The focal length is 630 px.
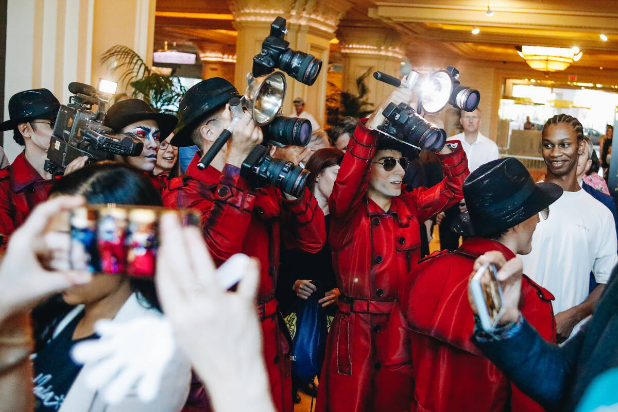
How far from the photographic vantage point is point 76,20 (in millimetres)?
4043

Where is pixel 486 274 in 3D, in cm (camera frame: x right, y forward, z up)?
(31, 110, -12)

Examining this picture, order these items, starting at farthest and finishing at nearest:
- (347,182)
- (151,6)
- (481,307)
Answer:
(151,6) → (347,182) → (481,307)

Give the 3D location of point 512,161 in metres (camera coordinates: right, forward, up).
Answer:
(0.63, 1.95, 0.14)

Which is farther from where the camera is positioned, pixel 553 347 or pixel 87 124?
pixel 87 124

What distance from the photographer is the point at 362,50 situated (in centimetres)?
1169

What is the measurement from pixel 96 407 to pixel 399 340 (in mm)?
1194

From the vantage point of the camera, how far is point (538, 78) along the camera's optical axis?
16.2 m

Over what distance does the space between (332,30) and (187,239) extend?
31.3 feet

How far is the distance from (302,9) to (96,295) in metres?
8.19

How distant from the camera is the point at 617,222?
3453 millimetres

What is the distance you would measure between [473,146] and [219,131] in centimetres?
427

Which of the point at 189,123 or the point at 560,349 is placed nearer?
the point at 560,349

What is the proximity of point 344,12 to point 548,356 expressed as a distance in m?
9.24

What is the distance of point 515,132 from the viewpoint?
639 inches

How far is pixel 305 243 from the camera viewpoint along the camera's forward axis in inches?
88.9

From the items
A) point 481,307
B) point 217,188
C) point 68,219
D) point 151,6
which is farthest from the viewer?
point 151,6

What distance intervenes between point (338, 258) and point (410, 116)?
647 millimetres

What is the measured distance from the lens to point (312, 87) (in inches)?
388

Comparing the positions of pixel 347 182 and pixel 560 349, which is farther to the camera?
pixel 347 182

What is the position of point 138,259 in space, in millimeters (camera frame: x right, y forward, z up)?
(-193, 719, -61)

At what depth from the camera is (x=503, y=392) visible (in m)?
1.80

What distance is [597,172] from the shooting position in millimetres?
5000
